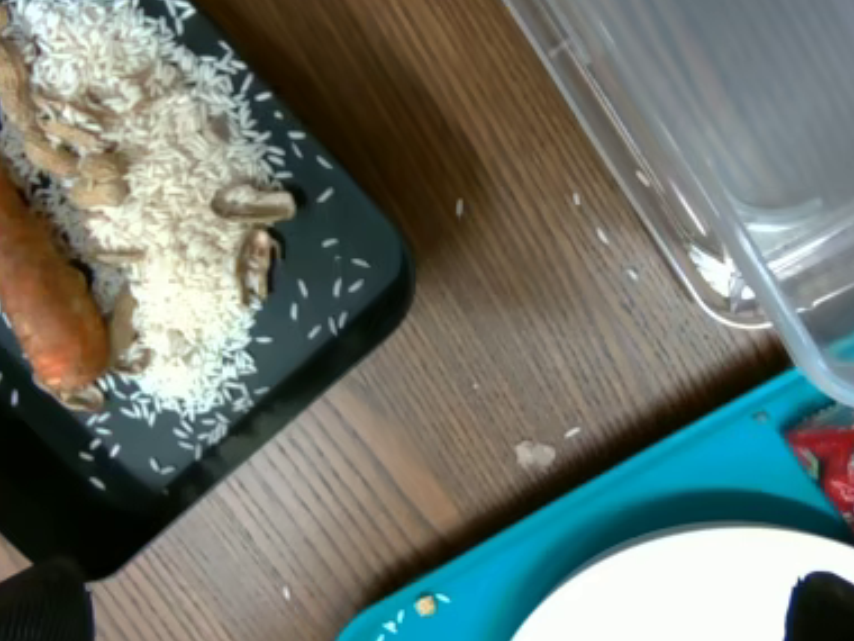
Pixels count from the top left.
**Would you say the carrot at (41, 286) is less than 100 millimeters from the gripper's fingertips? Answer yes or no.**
no

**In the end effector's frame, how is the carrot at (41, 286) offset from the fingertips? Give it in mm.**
left: 136, down: 20, forward: 159

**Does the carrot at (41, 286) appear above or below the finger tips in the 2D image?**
above

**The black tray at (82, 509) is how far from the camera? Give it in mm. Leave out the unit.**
294

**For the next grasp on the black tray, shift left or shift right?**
left

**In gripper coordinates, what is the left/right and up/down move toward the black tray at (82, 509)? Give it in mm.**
left: 145, down: 118

